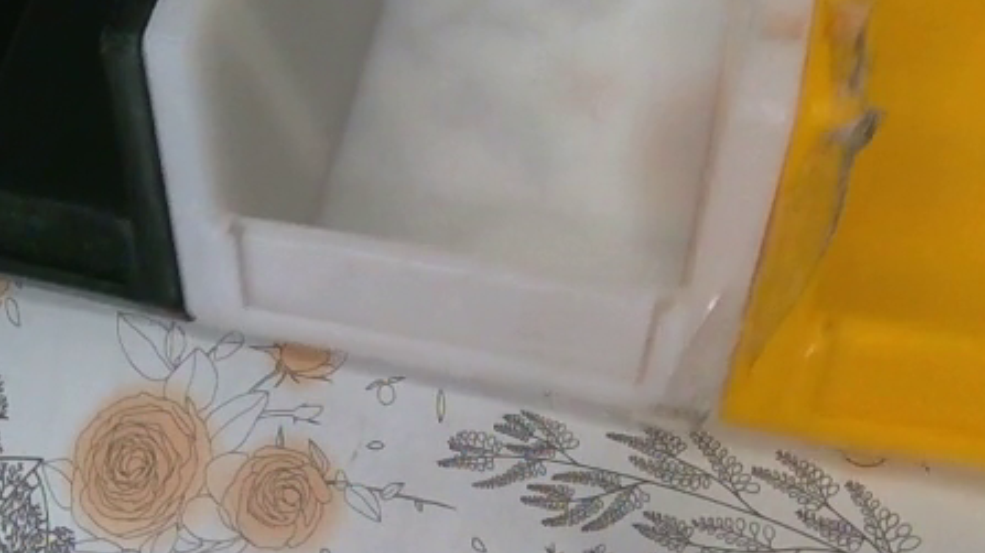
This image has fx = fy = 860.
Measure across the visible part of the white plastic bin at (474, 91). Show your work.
True span ≈ 12.0 cm
Edge pixels: (149, 32), (787, 140)
Span in the image = √((787 − 149)² + (140 − 32)²) = 647 px
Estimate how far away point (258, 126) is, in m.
0.190
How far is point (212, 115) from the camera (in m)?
0.177
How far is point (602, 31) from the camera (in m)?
0.233
